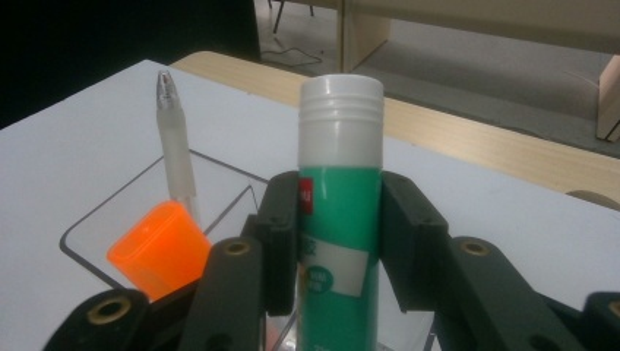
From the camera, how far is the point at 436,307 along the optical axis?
0.069 m

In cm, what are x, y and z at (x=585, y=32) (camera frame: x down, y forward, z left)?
(-51.1, 113.2, -98.8)

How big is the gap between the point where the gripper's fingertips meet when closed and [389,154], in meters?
0.192

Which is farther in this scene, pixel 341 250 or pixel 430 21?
pixel 430 21

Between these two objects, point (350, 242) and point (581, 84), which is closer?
point (350, 242)

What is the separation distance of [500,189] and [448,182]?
40 mm

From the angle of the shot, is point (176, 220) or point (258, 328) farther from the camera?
point (176, 220)

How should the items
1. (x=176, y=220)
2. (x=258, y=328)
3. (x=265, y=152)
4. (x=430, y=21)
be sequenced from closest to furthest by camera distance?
(x=258, y=328) < (x=176, y=220) < (x=265, y=152) < (x=430, y=21)

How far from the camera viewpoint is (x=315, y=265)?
7.5 cm

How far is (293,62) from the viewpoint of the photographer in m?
1.898

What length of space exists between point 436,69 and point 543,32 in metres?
0.634

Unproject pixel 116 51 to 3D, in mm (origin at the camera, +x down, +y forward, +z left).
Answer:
(-302, 770, 472)

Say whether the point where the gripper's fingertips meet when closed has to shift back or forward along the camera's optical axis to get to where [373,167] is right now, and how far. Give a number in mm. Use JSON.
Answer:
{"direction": "back", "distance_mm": 36}

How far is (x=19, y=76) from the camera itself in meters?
0.615

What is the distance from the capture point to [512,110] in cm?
150.3

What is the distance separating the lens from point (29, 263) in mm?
227

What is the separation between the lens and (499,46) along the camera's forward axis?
1986 mm

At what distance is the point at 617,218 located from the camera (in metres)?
0.230

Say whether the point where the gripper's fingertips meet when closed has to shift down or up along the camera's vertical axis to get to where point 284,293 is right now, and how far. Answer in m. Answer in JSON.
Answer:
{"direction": "down", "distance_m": 0.019}

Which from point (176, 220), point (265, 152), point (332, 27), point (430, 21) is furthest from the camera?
point (332, 27)

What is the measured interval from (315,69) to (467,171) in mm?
1674

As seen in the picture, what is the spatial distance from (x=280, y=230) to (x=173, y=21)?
3.471ft

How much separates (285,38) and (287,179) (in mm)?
2264

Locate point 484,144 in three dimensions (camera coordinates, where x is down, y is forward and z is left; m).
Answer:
(-0.032, 0.326, -0.180)

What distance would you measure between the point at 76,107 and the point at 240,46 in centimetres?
103.8

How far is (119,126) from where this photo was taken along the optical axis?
13.60 inches

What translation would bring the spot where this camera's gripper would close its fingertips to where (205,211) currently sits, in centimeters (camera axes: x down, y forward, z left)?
(2.2, 14.2, 9.2)
